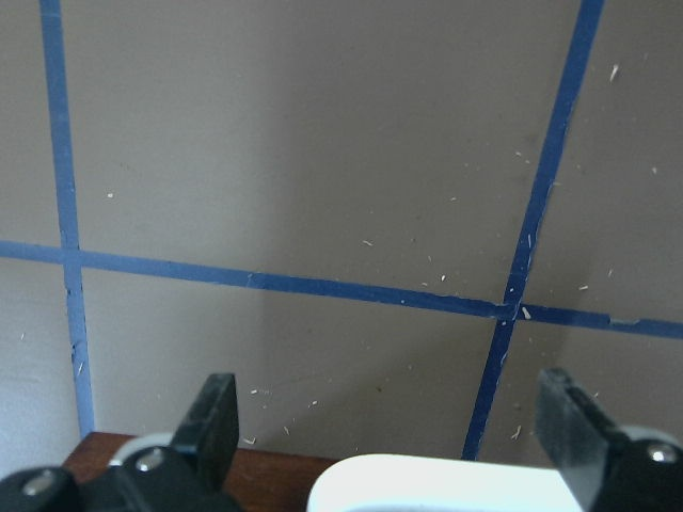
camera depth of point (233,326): 0.28 meters
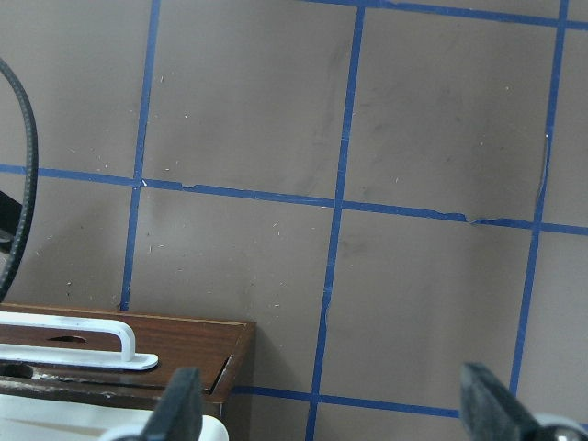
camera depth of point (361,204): 0.51 meters
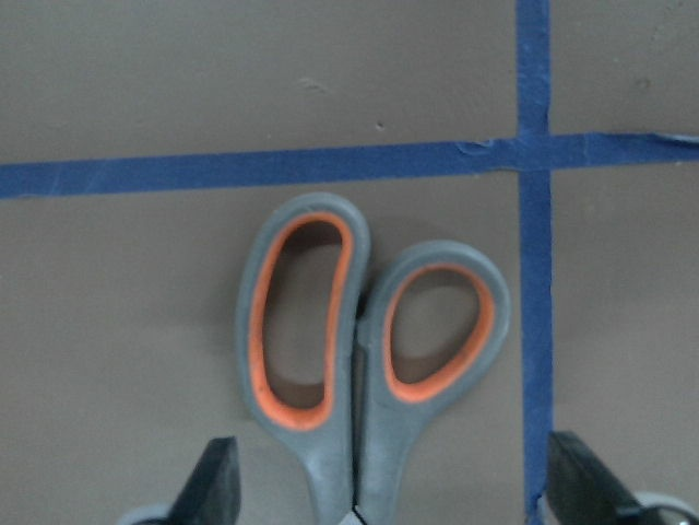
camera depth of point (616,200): 0.15 meters
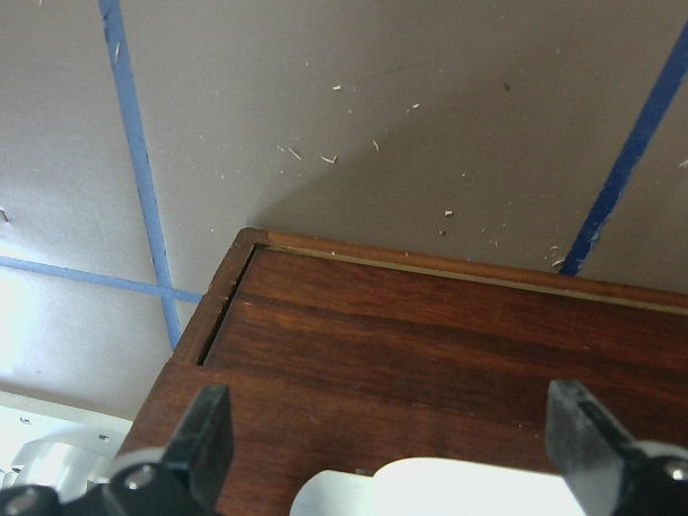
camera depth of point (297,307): 0.26 meters
